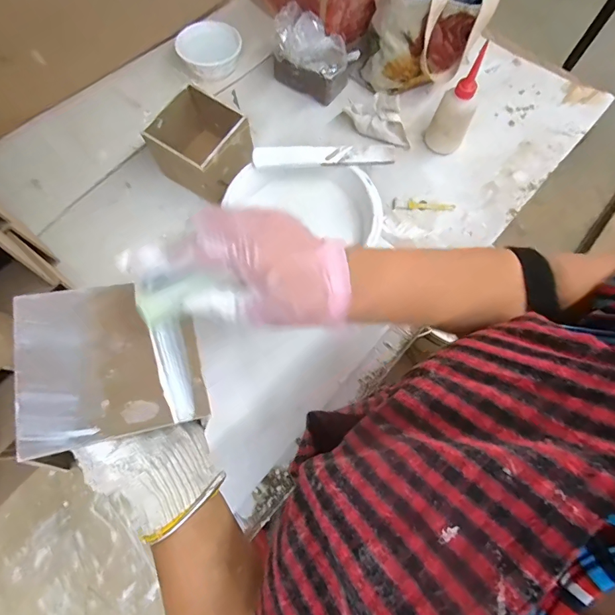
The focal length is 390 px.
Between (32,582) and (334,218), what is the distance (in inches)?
24.75

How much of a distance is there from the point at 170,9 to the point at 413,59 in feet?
1.674

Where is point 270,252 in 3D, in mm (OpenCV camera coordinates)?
(-23, -34, 242)

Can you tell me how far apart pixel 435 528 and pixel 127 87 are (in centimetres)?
83.7

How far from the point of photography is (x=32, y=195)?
26.21 inches

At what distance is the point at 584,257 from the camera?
1.342m

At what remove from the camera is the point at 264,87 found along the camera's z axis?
721 millimetres

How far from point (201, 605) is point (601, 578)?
0.230m

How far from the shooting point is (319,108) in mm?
717

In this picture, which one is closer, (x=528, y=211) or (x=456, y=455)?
(x=456, y=455)

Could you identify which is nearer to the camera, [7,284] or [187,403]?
[187,403]

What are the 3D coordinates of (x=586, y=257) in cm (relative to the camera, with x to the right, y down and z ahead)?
(95.1, -17.0, 133.8)

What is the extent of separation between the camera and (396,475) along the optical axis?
0.193 m

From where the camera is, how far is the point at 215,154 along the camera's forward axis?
560 mm

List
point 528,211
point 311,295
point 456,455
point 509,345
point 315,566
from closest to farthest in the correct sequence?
1. point 456,455
2. point 315,566
3. point 509,345
4. point 311,295
5. point 528,211

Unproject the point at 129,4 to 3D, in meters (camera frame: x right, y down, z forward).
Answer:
(-0.361, -0.616, 0.798)

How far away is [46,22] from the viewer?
77.7 cm

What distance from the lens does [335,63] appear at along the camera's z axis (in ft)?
2.197

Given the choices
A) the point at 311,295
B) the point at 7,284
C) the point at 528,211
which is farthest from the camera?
the point at 528,211

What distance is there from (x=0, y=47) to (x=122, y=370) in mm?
862

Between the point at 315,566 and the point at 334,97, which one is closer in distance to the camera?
the point at 315,566

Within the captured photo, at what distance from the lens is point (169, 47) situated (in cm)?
74.3

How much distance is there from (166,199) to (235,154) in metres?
0.175
